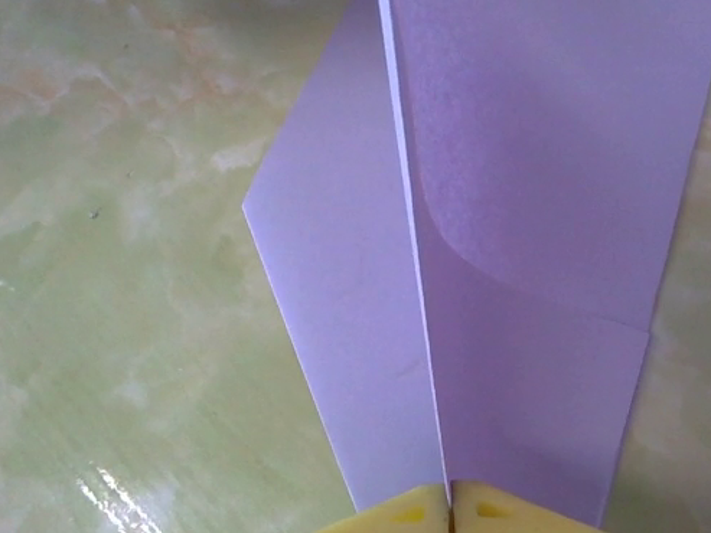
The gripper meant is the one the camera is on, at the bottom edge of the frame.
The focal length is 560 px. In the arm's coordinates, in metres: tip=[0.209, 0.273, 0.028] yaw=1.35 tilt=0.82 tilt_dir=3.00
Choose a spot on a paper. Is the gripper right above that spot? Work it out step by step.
Paper: pixel (548, 78)
Where the gripper would land: (458, 509)
Offset right in the image: about 0.026 m
Offset up in the image: about 0.099 m
Image right, in the arm's axes = (cos(yaw), sin(yaw)) = (cos(1.35), sin(1.35)) = (0.219, 0.976)
Image up, in the arm's axes = (-sin(yaw), cos(yaw)) = (-0.976, 0.219)
Move = offset right * image right + offset up * image up = 0.026 * (0.219, 0.976) + 0.099 * (-0.976, 0.219) = (-0.091, 0.047) m
Target = tip + move = (0.209, 0.273) + (-0.091, 0.047) = (0.118, 0.320) m
Distance to move = sqrt((-0.091)^2 + 0.047^2) = 0.102 m
Lined up (within 0.02 m)? 0.102 >= 0.02, so no
